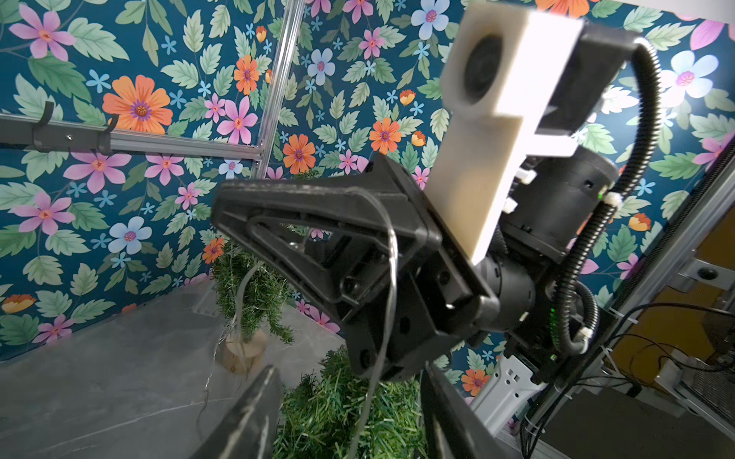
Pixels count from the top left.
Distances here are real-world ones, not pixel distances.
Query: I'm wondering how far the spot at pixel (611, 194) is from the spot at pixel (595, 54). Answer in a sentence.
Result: In the real scene, the spot at pixel (595, 54) and the spot at pixel (611, 194) are separated by 4.4 inches, point to point.
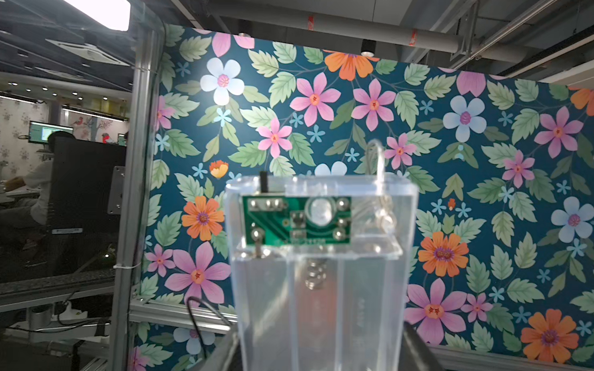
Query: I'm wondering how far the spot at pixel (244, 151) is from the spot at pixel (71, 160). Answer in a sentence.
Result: In the real scene, the spot at pixel (71, 160) and the spot at pixel (244, 151) are separated by 15.6 inches, point to point.
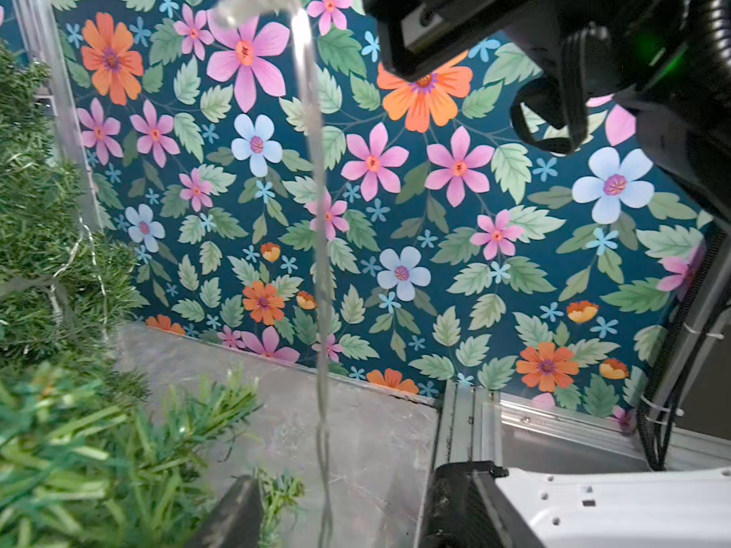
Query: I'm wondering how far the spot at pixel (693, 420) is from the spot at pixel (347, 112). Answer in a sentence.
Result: In the real scene, the spot at pixel (347, 112) and the spot at pixel (693, 420) are separated by 25.4 inches, point to point.
